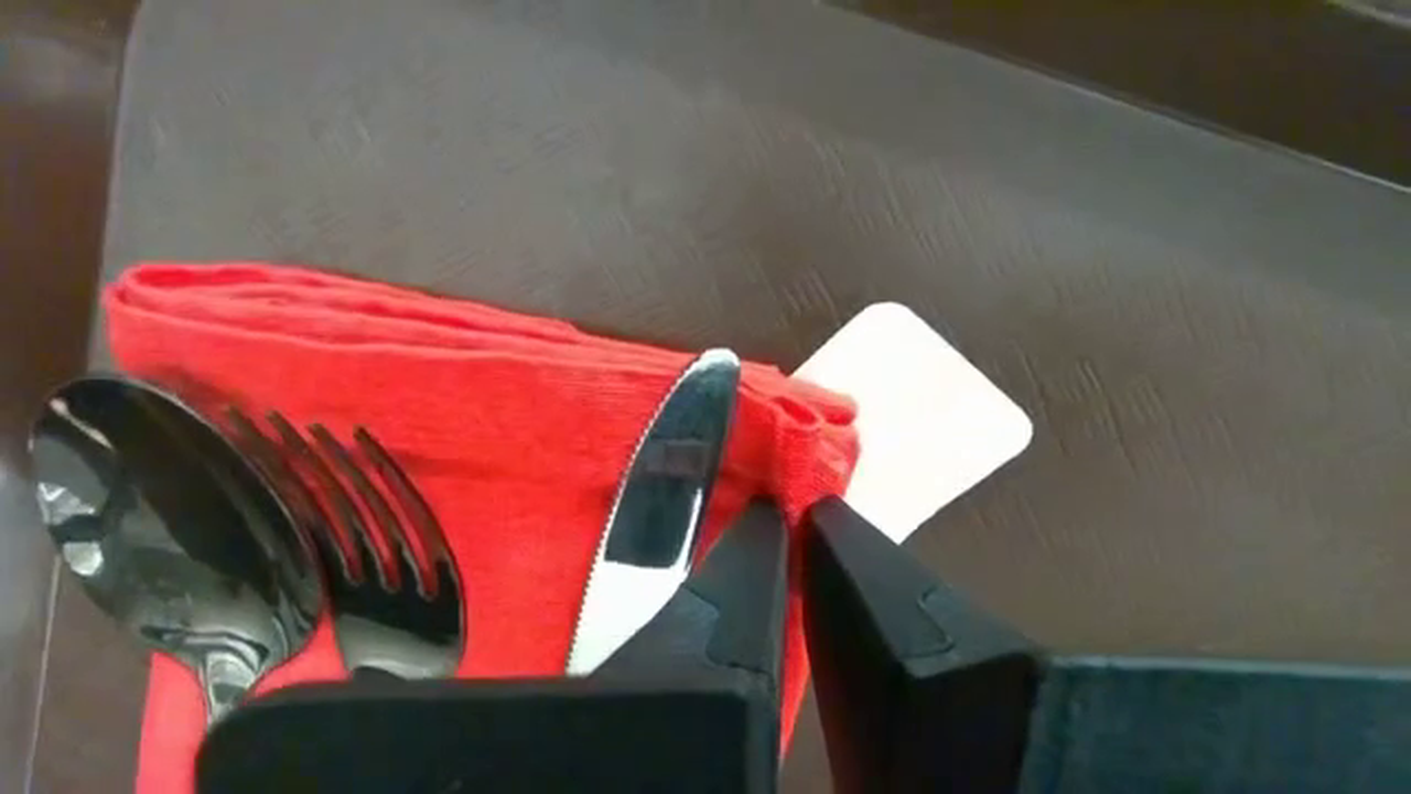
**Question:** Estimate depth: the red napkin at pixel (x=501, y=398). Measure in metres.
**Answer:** 0.113

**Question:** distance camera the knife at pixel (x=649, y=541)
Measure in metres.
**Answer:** 0.113

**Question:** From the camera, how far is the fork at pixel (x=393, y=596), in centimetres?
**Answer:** 11.8

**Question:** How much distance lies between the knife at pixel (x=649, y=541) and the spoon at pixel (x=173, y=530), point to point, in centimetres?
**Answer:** 7.7

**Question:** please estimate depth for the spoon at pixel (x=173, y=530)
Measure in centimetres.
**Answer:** 11.3

